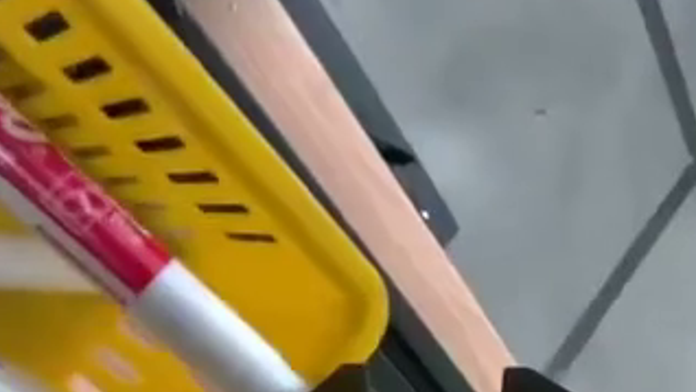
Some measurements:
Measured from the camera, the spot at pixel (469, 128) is 136 centimetres away.
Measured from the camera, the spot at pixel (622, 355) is 180 centimetres away.
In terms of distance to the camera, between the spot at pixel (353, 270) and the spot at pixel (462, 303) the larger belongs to the spot at pixel (462, 303).
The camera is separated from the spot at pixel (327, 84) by 16 centimetres.
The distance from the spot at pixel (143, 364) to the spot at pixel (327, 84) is 7 centimetres.
